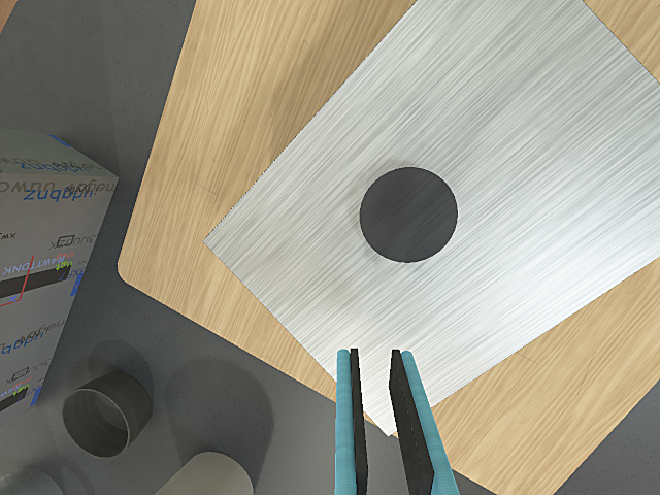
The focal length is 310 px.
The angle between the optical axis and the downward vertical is 15°.
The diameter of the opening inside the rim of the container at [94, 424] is 59 mm.
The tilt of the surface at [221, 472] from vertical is 10°.
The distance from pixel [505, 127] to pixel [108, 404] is 346 mm.
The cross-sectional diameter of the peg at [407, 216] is 34 mm.
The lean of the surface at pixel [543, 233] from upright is 90°.
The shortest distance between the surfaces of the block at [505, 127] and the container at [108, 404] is 176 mm.
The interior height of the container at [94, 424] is 24 mm.
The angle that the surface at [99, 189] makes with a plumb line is 0°.
